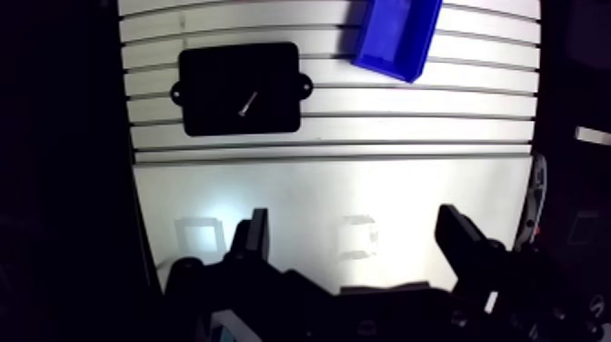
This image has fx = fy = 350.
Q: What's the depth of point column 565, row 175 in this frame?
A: 164.1 cm or so.
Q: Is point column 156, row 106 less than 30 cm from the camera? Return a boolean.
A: False
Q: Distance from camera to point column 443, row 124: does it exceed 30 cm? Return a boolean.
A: True
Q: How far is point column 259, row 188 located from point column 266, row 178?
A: It's about 2.4 cm.
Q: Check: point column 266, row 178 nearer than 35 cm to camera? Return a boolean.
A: False
